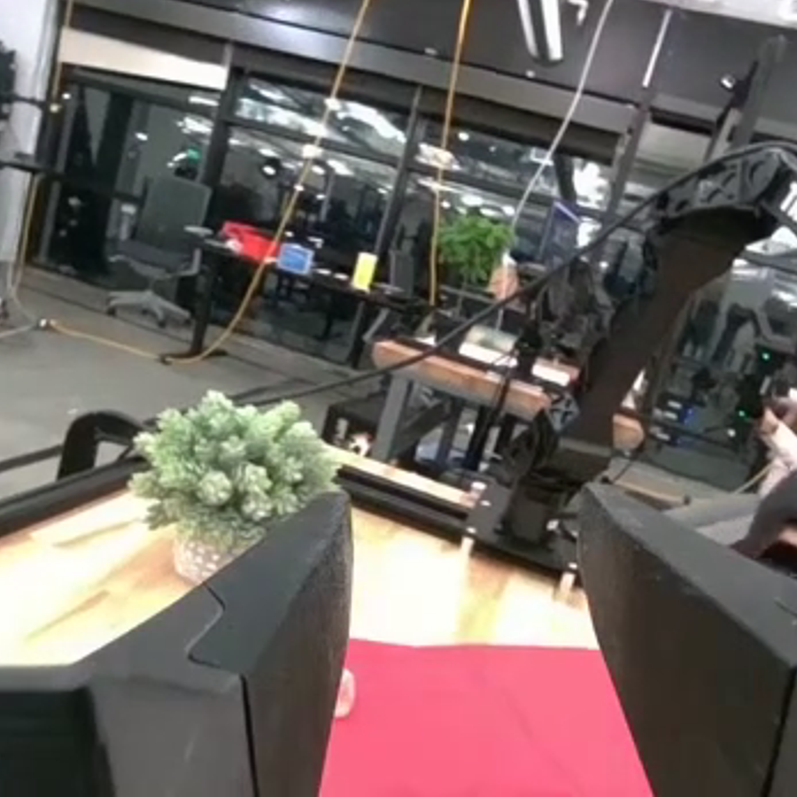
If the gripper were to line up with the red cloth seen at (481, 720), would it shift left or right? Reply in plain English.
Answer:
Right, I think.
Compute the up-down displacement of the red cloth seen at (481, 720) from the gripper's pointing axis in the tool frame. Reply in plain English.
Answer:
Roughly 30.7 centimeters down.
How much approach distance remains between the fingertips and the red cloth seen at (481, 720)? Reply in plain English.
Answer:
About 28.1 centimeters, forward only.
